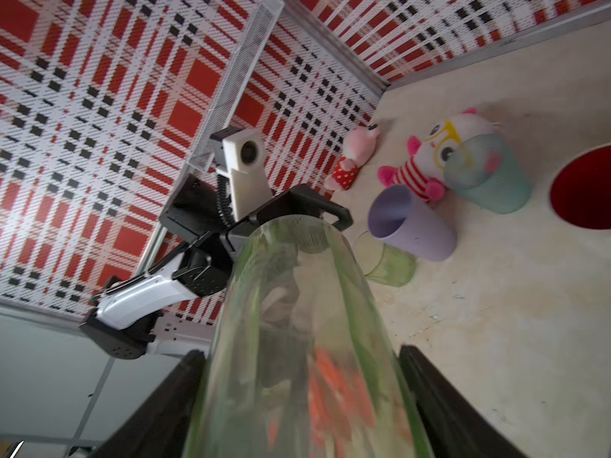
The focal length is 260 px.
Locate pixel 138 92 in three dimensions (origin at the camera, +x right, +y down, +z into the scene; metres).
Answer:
(-0.429, -0.325, 0.642)

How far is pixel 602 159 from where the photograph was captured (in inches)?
10.04

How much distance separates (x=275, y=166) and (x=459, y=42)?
0.542m

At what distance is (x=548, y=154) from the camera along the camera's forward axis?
360mm

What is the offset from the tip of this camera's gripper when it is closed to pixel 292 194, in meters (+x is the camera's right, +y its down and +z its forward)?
(-0.013, -0.085, 0.184)

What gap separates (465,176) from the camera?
0.346 m

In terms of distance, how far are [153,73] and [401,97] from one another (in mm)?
662

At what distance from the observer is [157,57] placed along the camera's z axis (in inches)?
25.14

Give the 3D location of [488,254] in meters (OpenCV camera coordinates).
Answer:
(0.263, 0.034, 0.375)

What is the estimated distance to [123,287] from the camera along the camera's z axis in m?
0.422

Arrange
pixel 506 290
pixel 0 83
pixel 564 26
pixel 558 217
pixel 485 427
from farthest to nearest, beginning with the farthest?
pixel 0 83 > pixel 564 26 > pixel 506 290 > pixel 558 217 > pixel 485 427

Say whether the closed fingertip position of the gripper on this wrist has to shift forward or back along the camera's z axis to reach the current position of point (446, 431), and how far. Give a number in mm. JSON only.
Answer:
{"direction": "back", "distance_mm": 27}

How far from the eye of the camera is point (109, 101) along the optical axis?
625 mm

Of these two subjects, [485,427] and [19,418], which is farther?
[19,418]

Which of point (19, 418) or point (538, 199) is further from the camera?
point (19, 418)

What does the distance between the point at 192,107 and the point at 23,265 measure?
0.574 m

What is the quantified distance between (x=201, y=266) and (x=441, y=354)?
0.357 meters

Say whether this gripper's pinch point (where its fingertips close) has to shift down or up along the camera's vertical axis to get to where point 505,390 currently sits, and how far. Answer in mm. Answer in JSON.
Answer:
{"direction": "down", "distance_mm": 125}

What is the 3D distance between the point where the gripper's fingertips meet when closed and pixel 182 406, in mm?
40

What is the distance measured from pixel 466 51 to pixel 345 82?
346 millimetres

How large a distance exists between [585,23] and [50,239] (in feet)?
3.801

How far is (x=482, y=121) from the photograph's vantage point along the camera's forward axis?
1.318 feet

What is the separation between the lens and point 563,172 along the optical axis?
0.269 meters

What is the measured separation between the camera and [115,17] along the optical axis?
590 mm

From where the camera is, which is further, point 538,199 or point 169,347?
point 169,347

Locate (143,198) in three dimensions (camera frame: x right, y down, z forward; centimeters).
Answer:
(-45.2, -7.9, 70.3)

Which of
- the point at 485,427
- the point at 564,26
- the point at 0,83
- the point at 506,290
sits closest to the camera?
the point at 485,427
